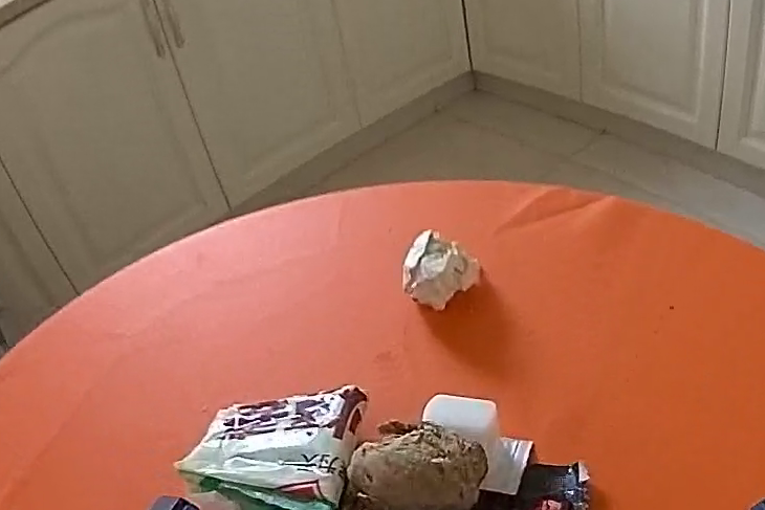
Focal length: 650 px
If the image is given a quarter turn counterclockwise, would the crumpled white paper ball end up below or above the green-and-white wrapper?
A. below B. above
B.
In the camera image, is it false that the small white block near [458, 418] isn't on the green-and-white wrapper's left?
A. no B. yes
A.
